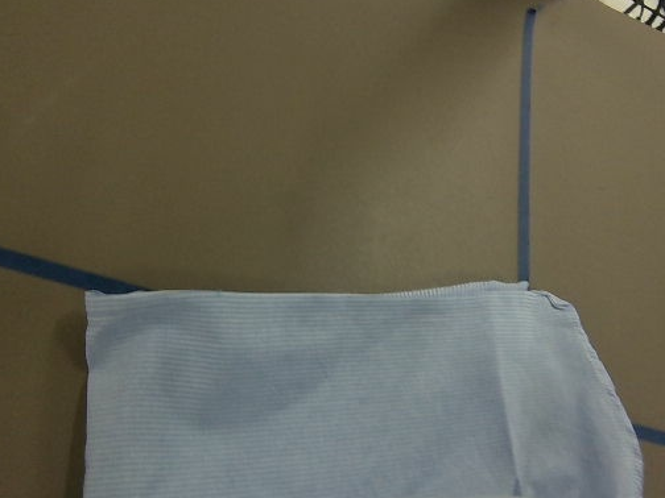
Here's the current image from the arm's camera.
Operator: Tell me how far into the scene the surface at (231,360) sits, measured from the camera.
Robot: approximately 13.0 in
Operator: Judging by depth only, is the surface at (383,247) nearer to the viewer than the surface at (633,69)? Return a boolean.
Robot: true
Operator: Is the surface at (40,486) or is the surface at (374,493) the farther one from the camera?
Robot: the surface at (374,493)
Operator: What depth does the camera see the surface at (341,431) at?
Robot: approximately 13.4 in
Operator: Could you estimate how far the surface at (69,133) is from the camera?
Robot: approximately 14.0 in
